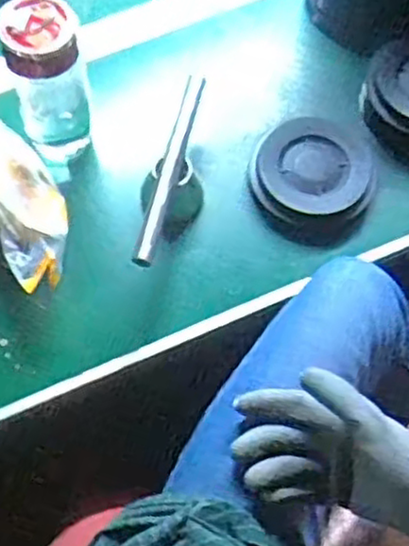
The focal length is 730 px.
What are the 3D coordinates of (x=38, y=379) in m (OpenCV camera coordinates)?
(-0.154, 0.098, 0.665)

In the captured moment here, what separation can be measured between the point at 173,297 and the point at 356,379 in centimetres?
19.6

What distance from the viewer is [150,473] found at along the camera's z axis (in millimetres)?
708

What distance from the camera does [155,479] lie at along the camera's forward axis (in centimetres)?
70.9

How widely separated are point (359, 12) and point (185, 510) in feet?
2.02

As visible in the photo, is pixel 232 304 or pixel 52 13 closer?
pixel 52 13

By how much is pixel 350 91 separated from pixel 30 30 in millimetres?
397

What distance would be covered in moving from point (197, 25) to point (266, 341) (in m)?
0.52

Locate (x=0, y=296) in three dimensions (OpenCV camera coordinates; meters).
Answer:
(-0.193, 0.022, 0.679)

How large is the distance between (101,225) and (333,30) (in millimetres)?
398

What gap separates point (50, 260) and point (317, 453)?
0.916 ft

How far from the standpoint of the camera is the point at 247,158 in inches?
30.06

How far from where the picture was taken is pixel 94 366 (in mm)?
677

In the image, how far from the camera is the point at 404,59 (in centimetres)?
78.9

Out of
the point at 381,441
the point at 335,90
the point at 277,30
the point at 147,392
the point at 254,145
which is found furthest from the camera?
the point at 277,30

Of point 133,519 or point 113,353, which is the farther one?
point 113,353

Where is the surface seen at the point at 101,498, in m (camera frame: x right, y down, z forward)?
(-0.099, 0.217, 0.698)

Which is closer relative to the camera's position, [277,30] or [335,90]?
[335,90]

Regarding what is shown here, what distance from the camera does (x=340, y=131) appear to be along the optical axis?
0.77 m

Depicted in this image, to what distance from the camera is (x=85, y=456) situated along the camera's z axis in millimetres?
687

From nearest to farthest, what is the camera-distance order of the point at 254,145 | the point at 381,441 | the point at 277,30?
the point at 381,441, the point at 254,145, the point at 277,30

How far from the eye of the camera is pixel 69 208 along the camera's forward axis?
0.72m

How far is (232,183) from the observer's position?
0.76 metres
